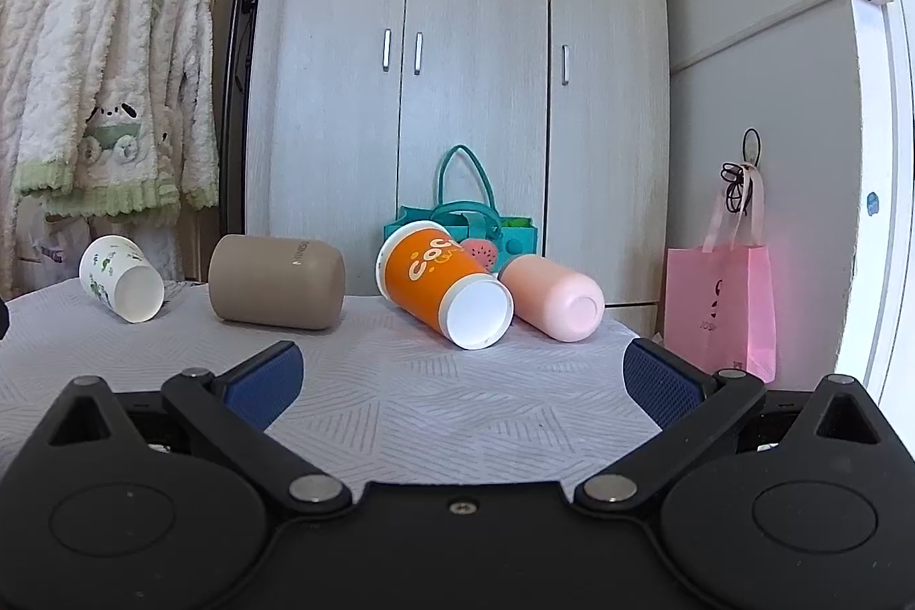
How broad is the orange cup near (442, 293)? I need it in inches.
Around 2.8 inches
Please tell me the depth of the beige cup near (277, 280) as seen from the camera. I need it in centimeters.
Around 37.9 centimeters
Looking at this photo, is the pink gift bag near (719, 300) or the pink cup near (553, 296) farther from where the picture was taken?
The pink gift bag
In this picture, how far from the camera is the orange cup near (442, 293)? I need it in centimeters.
Around 39.0 centimeters
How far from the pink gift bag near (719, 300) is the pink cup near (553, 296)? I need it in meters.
Around 0.669 meters
